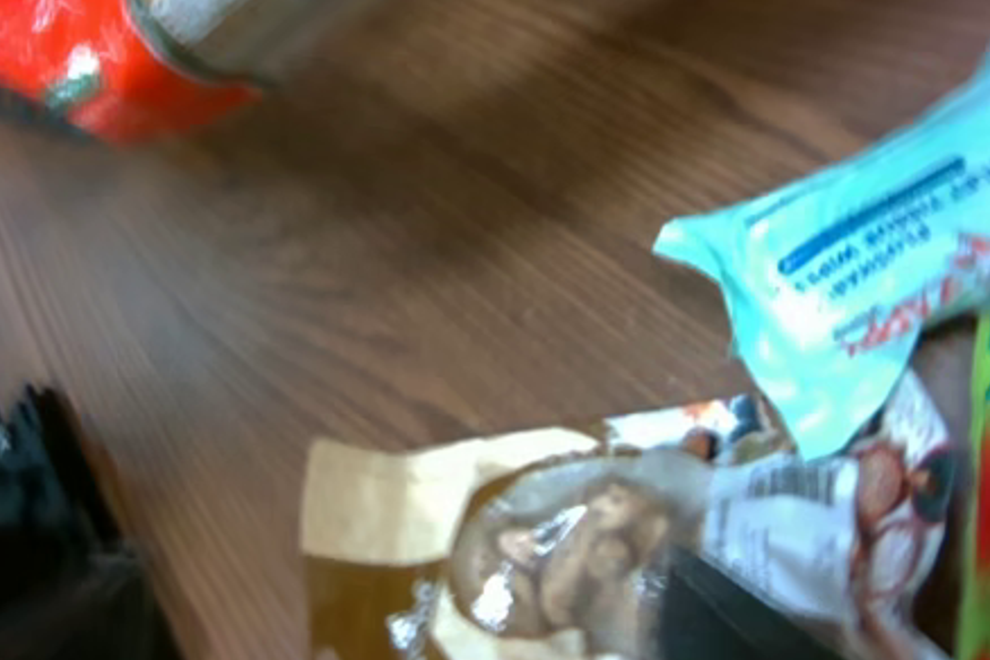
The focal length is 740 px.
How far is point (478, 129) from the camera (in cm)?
33.9
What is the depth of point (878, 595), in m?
0.187
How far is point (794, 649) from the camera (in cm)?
6.5
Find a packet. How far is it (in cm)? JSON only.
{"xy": [484, 541], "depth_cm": 25.3}
